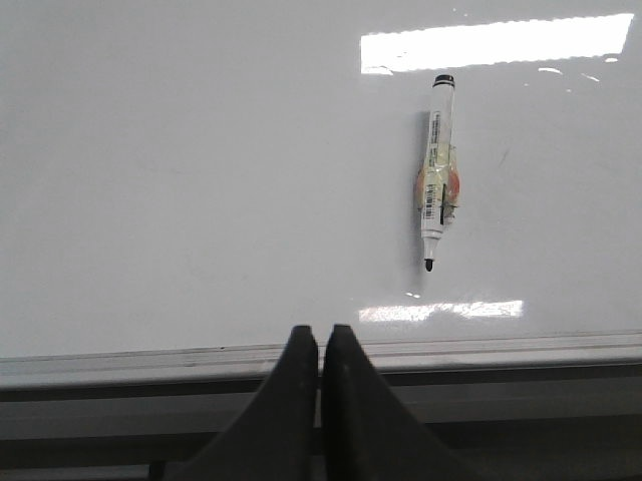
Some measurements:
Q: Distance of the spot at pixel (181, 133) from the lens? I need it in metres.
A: 0.368 m.
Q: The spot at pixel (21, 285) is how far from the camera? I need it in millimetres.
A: 338 mm.
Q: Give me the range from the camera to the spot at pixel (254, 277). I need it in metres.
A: 0.339 m.
